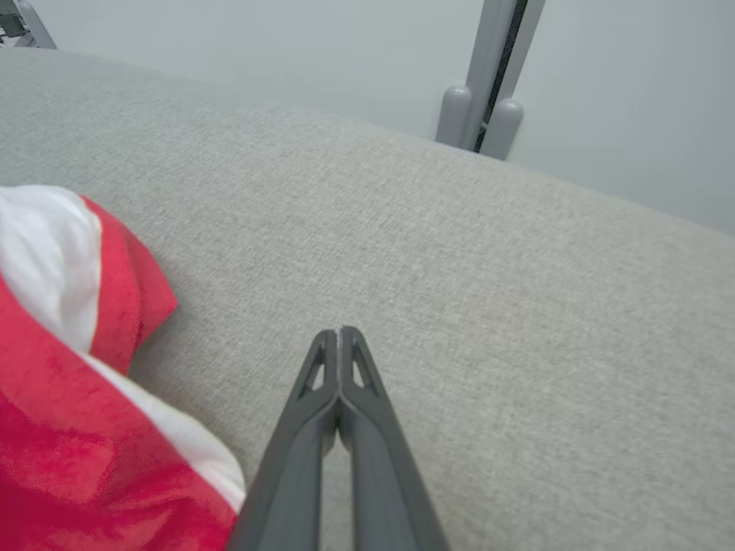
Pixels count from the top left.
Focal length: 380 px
How far back from the lens is the surface at (342, 122), in cm? Number only.
=> 30.5
How far back from the lens is the surface at (546, 329), in cm? Number only.
=> 18.4
How far back from the lens is the surface at (318, 226), in cm? Number only.
=> 21.5
How far back from the lens is the surface at (707, 201), in cm? Number only.
=> 51.9
How far back from the lens is the surface at (647, 301), in cm? Number only.
=> 20.0
How far back from the lens is the surface at (19, 397), in cm? Number only.
=> 8.7
